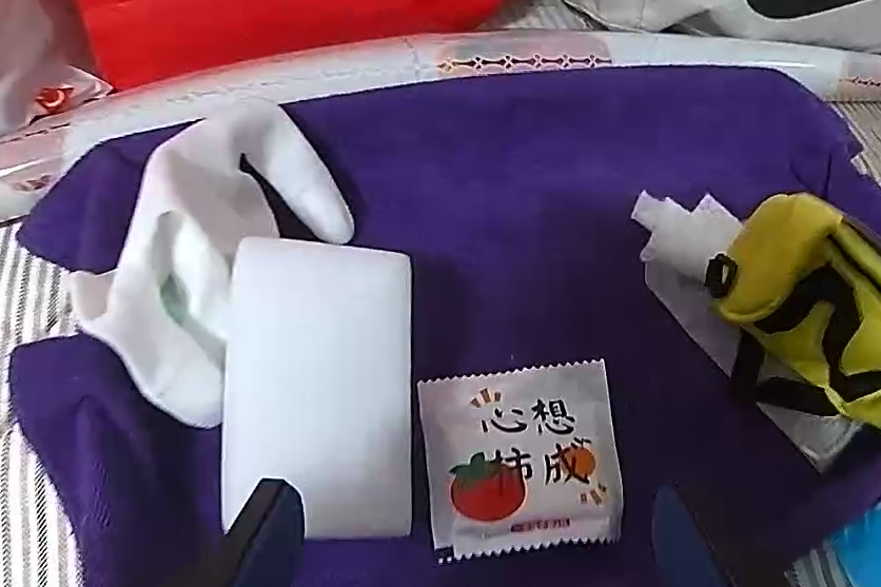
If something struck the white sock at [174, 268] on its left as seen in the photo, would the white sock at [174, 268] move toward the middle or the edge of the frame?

the middle

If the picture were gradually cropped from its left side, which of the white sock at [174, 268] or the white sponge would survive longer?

the white sponge

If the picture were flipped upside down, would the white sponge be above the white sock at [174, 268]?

yes

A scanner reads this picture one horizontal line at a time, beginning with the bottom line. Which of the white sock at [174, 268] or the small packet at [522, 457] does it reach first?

the small packet

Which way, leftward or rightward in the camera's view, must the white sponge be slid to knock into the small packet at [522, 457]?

rightward

